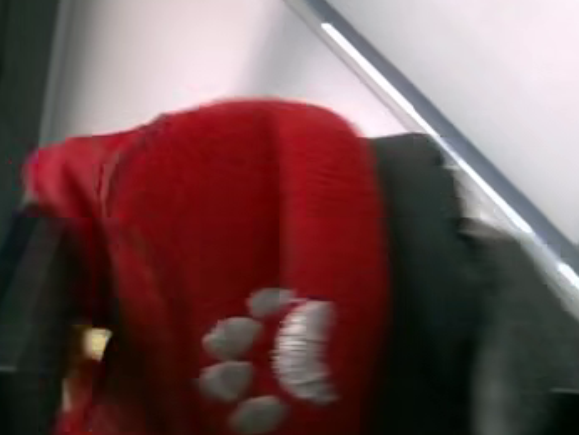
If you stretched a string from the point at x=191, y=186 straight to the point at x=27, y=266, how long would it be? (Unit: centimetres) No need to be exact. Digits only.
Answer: 2
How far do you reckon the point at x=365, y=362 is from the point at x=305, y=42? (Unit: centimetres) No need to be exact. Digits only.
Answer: 107
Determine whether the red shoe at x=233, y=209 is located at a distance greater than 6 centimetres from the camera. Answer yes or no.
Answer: Yes.
